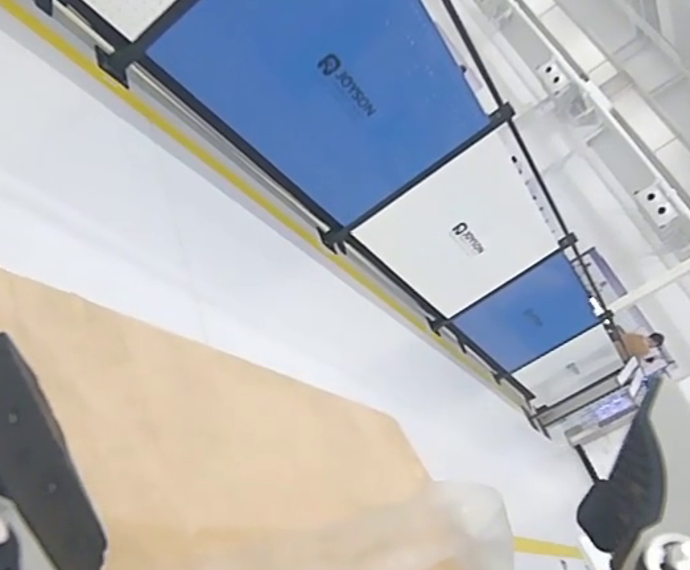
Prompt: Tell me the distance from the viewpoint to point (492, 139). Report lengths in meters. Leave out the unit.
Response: 3.265

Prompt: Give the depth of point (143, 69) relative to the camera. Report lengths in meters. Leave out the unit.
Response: 2.463

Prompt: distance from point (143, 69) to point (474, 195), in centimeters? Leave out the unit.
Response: 184.4

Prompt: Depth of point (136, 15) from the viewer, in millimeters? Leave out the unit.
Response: 2308

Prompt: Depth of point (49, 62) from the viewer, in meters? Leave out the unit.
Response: 2.032

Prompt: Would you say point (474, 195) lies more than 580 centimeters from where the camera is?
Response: no

